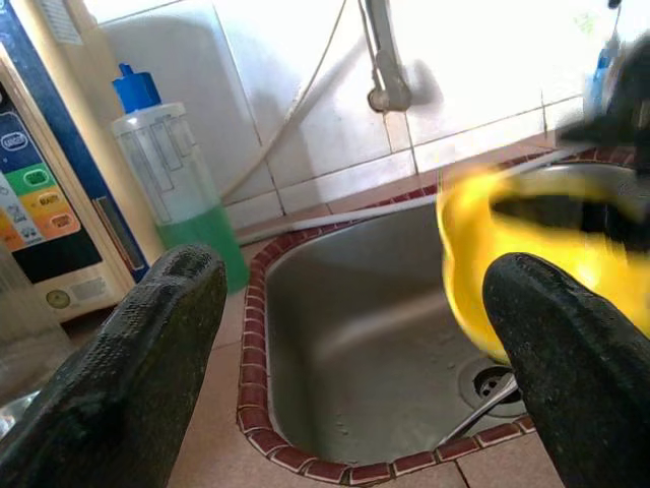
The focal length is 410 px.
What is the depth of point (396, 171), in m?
0.559
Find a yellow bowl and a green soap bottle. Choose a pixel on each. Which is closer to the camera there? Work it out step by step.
Yellow bowl: at (477, 234), depth ≈ 25.2 cm
Green soap bottle: at (154, 137), depth ≈ 31.7 cm
Depths: 25.2 < 31.7
Closer to the camera: yellow bowl
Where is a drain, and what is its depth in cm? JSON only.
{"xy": [479, 376], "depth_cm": 41.0}
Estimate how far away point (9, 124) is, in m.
0.302
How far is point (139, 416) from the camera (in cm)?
6.1
